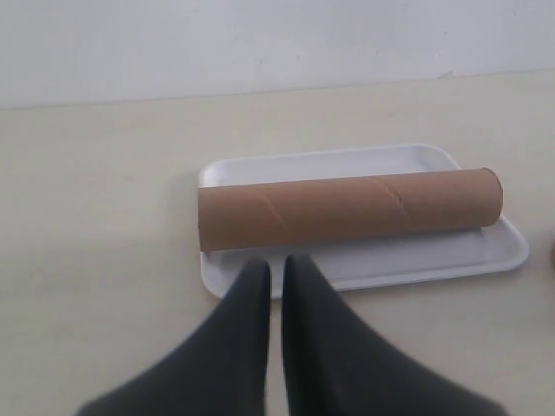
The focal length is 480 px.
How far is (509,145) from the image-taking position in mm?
544

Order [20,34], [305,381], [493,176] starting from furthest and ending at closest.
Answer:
[20,34], [493,176], [305,381]

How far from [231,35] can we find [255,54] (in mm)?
41

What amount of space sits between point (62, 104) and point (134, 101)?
0.091 m

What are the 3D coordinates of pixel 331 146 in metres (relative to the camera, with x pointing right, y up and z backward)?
(0.061, 0.070, -0.544)

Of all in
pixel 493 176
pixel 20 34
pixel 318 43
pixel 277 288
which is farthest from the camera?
pixel 318 43

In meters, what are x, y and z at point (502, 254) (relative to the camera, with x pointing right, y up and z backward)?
(0.181, -0.037, -0.395)

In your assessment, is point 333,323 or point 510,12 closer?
point 333,323

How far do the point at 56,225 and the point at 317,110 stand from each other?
345mm

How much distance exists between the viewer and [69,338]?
334 millimetres

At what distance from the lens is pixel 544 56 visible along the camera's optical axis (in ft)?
2.344

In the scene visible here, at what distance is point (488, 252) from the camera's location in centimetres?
39.8

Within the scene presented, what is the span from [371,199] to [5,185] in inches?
14.26

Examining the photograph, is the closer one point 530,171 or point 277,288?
point 277,288

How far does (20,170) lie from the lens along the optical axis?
0.507 m

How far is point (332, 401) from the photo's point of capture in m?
0.059

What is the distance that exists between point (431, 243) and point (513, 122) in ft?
0.908

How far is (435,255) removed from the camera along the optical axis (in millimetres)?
395

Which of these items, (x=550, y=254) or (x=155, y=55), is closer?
(x=550, y=254)

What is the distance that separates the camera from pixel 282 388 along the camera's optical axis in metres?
0.304

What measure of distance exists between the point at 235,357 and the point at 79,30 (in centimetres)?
60.5

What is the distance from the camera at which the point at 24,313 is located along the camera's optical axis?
351 millimetres

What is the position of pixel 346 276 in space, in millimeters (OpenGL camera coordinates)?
(54, -53, -376)
